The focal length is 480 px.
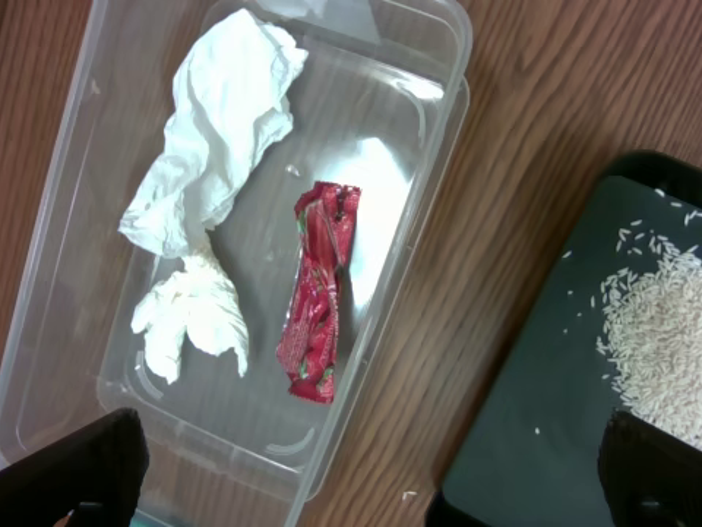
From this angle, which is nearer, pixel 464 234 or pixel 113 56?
pixel 113 56

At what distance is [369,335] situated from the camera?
32.8 centimetres

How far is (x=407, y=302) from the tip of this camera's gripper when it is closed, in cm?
23.3

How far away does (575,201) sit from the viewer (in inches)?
11.65

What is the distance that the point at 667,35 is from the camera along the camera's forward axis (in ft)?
0.90

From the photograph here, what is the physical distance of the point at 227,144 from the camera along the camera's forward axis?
0.30 metres

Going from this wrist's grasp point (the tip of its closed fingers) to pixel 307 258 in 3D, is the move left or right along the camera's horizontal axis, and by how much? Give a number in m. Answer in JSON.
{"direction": "left", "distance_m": 0.031}

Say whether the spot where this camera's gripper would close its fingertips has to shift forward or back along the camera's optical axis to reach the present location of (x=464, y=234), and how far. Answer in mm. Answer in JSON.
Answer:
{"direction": "forward", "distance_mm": 218}

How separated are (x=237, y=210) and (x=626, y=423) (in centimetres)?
29.5

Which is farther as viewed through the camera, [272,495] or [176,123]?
[272,495]

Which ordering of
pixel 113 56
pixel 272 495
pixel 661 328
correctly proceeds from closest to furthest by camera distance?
1. pixel 113 56
2. pixel 661 328
3. pixel 272 495

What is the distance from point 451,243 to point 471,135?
0.235ft

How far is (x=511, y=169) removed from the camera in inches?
11.89

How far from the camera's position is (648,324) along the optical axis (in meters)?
0.29

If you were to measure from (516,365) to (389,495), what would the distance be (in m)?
0.13

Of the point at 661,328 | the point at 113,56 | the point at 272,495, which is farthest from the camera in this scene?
the point at 272,495

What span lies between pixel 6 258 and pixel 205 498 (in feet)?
0.82

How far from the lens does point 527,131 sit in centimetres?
29.8

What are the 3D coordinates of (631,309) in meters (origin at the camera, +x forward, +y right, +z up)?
(0.290, 0.176, -0.029)

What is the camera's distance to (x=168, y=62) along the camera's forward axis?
0.980 feet

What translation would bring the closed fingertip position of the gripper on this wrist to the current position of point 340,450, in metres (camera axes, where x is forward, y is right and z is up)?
(0.253, -0.011, -0.102)

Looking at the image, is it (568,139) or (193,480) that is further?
(193,480)

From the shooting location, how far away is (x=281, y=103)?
30.3 centimetres

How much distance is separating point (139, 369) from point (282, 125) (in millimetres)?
217

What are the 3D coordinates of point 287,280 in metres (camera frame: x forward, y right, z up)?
(0.339, -0.045, -0.012)

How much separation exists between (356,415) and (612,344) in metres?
0.18

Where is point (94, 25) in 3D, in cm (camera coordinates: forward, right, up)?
(24.0, -12.8, 11.9)
